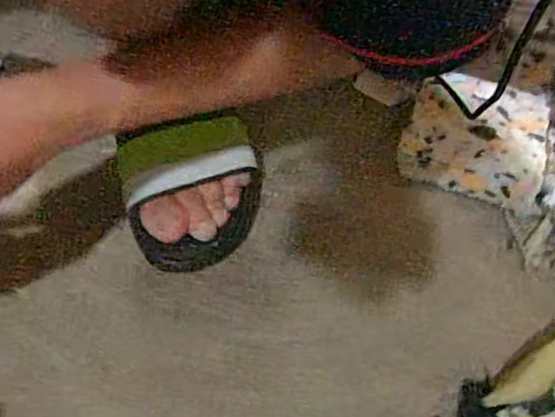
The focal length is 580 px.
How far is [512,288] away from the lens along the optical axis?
0.44m

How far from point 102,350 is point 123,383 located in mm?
29

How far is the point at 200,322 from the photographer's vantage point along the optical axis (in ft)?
1.29

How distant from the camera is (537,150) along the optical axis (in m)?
0.48

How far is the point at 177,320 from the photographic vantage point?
38.9 cm

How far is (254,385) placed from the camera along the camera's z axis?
14.86 inches

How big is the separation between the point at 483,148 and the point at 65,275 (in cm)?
34.1

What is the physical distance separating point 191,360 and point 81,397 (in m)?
0.07

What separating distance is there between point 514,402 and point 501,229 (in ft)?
0.48

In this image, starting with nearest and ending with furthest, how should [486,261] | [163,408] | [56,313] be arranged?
1. [163,408]
2. [56,313]
3. [486,261]

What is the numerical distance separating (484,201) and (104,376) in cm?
32.4

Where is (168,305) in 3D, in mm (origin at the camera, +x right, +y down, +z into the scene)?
(-75, 66, 396)

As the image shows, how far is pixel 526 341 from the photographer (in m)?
0.40

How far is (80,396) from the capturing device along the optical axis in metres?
0.36

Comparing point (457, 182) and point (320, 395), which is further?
point (457, 182)

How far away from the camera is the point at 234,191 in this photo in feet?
1.45

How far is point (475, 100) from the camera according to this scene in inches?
21.24

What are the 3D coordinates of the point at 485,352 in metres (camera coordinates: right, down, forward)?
(0.140, 0.097, 0.403)

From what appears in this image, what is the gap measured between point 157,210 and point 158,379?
123 millimetres

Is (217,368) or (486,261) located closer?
(217,368)

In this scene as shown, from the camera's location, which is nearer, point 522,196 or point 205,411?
point 205,411

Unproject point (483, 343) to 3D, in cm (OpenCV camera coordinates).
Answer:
(14.0, 9.2, 40.9)

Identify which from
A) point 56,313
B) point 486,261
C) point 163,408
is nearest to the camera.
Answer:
point 163,408
